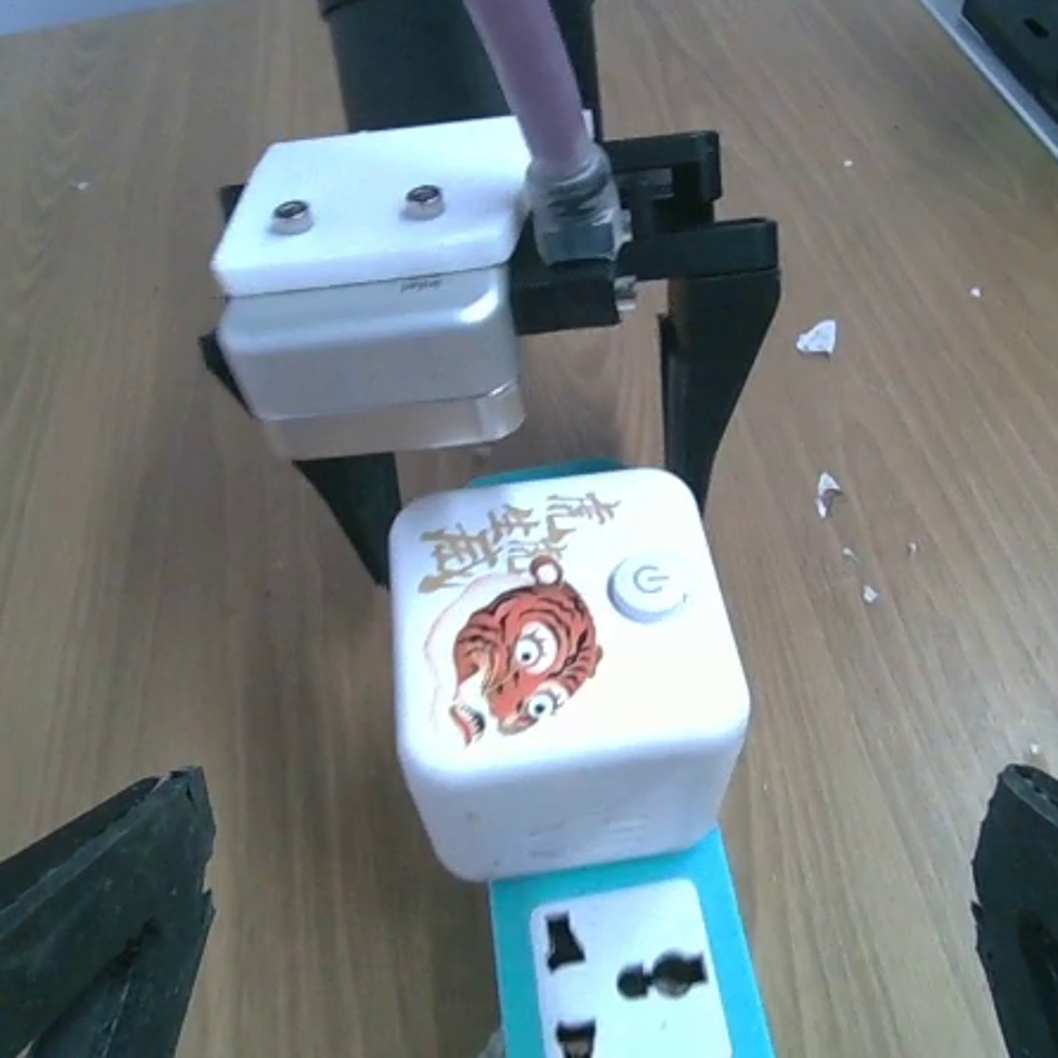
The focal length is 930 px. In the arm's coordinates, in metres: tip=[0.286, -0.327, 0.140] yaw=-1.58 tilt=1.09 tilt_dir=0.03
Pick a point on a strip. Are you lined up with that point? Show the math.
Strip: at (622, 964)
Where the gripper would land, going straight down: (635, 995)
Gap right in the image ≈ -0.002 m
Gap up in the image ≈ 0.006 m
Image right, in the arm's axes = (cos(yaw), sin(yaw)) = (cos(-1.58), sin(-1.58)) = (-0.009, -1.000)
Image up, in the arm's axes = (-sin(yaw), cos(yaw)) = (1.000, -0.009)
Move = gap right × image right + gap up × image up = -0.002 × (-0.009, -1.000) + 0.006 × (1.000, -0.009) = (0.006, 0.002) m
Goal = tip + move = (0.286, -0.327) + (0.006, 0.002) = (0.292, -0.325) m
Length of the move = √(0.006² + 0.002²) = 0.006 m
Lined up (within 0.02 m)? 0.006 < 0.02, so yes
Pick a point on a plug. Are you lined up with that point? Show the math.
Plug: at (568, 691)
Where the gripper would land, going straight down: (635, 995)
Gap right in the image ≈ -0.006 m
Gap up in the image ≈ 0.034 m
Image right, in the arm's axes = (cos(yaw), sin(yaw)) = (cos(-1.58), sin(-1.58)) = (-0.009, -1.000)
Image up, in the arm's axes = (-sin(yaw), cos(yaw)) = (1.000, -0.009)
Move = gap right × image right + gap up × image up = -0.006 × (-0.009, -1.000) + 0.034 × (1.000, -0.009) = (0.034, 0.006) m
Goal = tip + move = (0.286, -0.327) + (0.034, 0.006) = (0.320, -0.321) m
Length of the move = √(0.034² + 0.006²) = 0.035 m
Lined up (within 0.02 m)? 0.035 ≥ 0.02, so no
